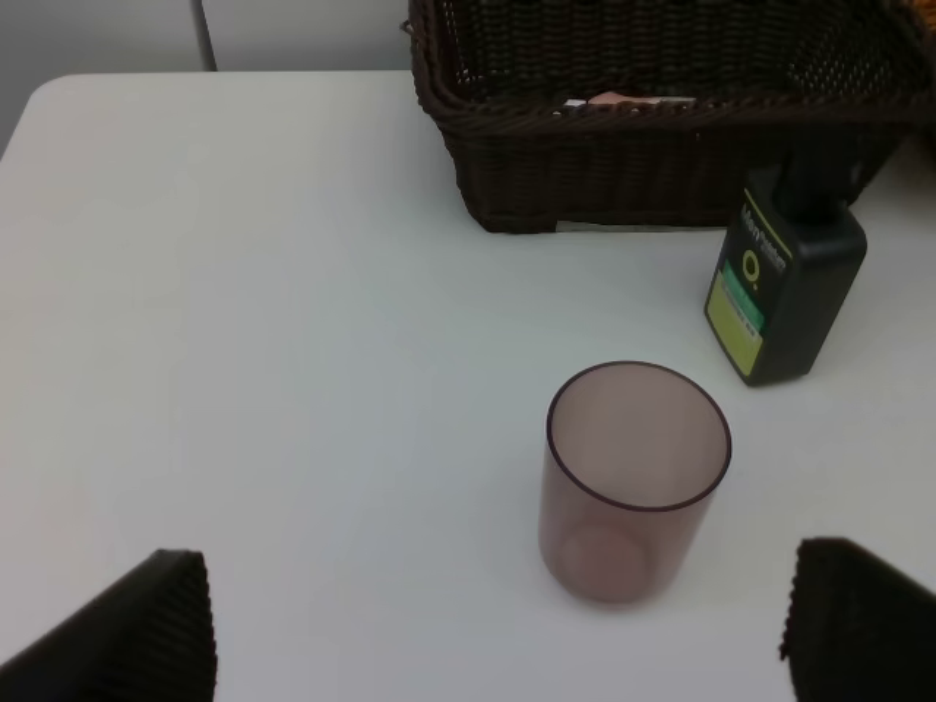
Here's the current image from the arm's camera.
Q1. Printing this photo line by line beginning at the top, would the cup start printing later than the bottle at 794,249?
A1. Yes.

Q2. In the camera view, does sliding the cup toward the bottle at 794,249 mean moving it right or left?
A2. Right.

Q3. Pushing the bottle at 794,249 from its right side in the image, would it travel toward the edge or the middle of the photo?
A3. The middle.

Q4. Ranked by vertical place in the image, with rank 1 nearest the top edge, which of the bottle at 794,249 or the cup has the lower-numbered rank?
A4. The bottle.

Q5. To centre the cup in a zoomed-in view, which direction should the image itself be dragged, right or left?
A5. Left.

